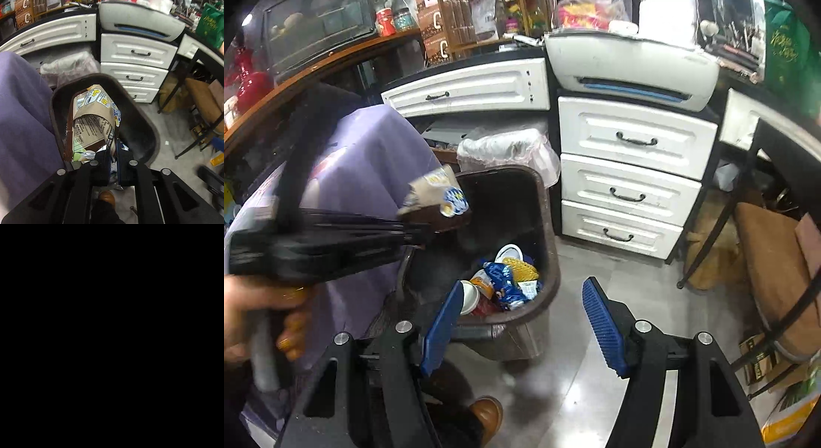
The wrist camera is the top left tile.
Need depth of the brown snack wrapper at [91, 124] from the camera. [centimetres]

~10.8 centimetres.

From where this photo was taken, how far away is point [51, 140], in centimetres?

~17.5 centimetres.

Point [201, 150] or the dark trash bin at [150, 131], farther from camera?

Point [201, 150].

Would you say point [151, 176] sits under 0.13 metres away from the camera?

Yes.

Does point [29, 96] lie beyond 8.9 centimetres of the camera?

Yes.

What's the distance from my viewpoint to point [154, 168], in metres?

~0.658 metres.

